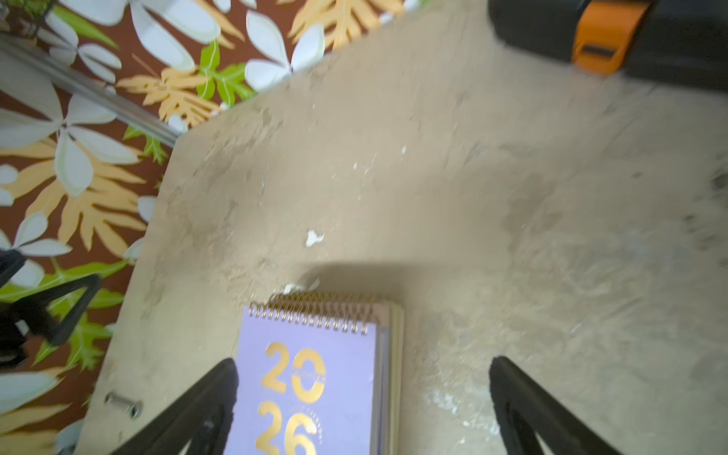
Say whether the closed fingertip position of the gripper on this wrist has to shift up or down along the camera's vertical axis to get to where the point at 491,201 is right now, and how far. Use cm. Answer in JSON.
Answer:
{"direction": "up", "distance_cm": 7.3}

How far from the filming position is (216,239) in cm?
47.6

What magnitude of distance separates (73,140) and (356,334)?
32.25 inches

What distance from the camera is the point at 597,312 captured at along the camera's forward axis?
19.1 cm

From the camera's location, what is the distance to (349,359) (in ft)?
0.674

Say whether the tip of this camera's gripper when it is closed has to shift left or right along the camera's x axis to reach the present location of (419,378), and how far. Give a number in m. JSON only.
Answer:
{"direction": "right", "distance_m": 0.053}

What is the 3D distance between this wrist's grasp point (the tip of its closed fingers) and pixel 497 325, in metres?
0.172

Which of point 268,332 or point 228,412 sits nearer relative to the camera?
point 228,412

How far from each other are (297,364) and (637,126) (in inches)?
13.54

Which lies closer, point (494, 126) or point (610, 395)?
point (610, 395)

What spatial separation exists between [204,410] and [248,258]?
0.363 meters

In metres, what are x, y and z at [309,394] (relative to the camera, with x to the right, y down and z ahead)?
(-0.044, 0.131, 0.214)

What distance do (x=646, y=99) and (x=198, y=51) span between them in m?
0.695

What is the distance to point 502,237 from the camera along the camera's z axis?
237 millimetres

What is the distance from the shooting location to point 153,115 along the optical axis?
2.328 ft

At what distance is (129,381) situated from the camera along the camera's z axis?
482mm

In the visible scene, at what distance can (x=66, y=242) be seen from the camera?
56.8 cm

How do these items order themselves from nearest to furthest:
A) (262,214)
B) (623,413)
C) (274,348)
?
(623,413), (274,348), (262,214)

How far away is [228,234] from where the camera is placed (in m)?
0.459

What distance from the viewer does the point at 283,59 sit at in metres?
0.526

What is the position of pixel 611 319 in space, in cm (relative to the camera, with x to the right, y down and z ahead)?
(18.2, 6.3, 18.6)

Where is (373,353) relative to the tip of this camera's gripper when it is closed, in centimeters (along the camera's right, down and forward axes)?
(0.8, 4.1, 10.2)

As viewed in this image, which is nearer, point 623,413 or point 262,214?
point 623,413

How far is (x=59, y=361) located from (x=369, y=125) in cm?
78.9

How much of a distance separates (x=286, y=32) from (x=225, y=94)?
24.7 centimetres

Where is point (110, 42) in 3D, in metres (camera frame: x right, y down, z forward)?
(-0.514, -0.350, 0.519)

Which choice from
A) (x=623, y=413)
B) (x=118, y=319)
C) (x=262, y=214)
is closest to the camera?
(x=623, y=413)
